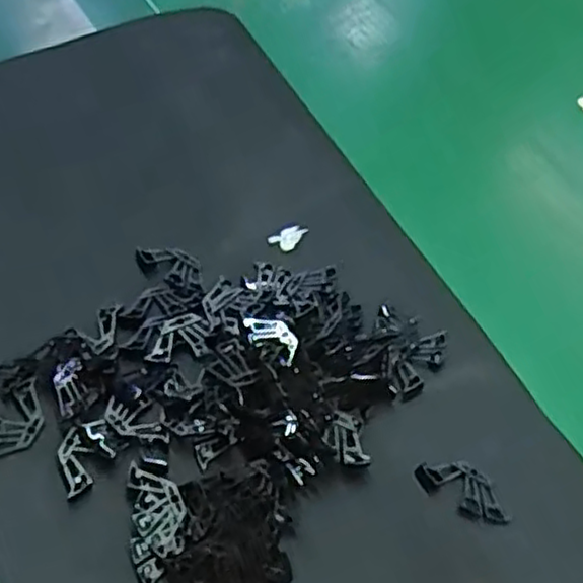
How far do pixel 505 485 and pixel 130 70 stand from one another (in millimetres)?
416

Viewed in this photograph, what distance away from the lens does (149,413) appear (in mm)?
402

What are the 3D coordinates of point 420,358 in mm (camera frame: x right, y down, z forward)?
(76, 40, 424)

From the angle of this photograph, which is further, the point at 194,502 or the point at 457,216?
the point at 457,216

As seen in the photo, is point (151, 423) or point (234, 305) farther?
point (234, 305)

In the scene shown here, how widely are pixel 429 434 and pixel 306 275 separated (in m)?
0.126

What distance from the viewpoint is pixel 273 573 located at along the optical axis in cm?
34.4

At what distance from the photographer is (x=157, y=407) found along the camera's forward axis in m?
0.403

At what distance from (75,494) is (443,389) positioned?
210 millimetres

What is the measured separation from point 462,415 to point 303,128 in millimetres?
260

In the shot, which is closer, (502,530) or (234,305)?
(502,530)

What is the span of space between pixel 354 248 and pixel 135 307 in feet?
0.474

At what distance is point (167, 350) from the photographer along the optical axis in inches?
16.70

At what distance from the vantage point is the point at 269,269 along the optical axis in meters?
0.460

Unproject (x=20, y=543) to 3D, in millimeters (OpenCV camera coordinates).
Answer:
(-137, 129, 369)

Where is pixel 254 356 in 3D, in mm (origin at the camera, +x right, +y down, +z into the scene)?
(-20, 37, 408)

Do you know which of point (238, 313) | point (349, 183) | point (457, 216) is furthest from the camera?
point (457, 216)

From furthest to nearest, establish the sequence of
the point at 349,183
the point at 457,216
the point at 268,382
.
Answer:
the point at 457,216 → the point at 349,183 → the point at 268,382

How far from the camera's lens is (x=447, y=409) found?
16.12 inches

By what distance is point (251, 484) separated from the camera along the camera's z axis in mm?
374

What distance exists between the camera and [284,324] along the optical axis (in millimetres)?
425

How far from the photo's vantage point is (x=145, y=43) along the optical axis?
1.936 ft
